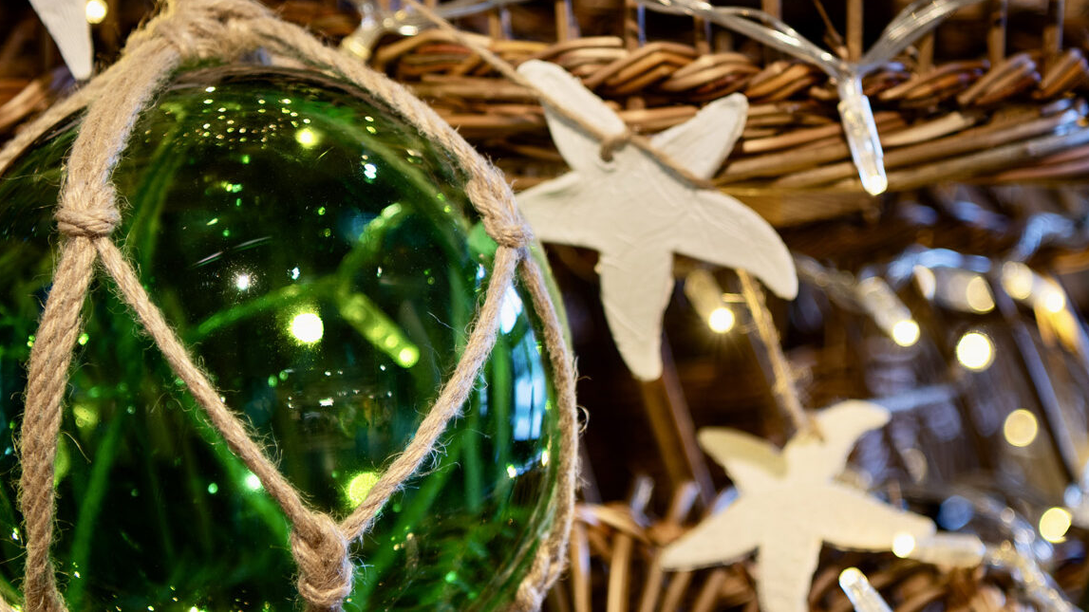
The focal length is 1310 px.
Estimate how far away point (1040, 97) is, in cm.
25.6
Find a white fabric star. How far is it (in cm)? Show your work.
Position in the image: (647, 210)
Edges: (523, 64), (782, 297)
Size in pixels = √((782 - 523)² + (297 - 64)²) = 348 px
True size ≈ 6.6 cm
Distance from the camera = focal length · true size / size in pixels = 1310 · 6.6 / 348 = 24.8 cm
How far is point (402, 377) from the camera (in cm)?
19.4
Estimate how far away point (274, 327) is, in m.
0.190
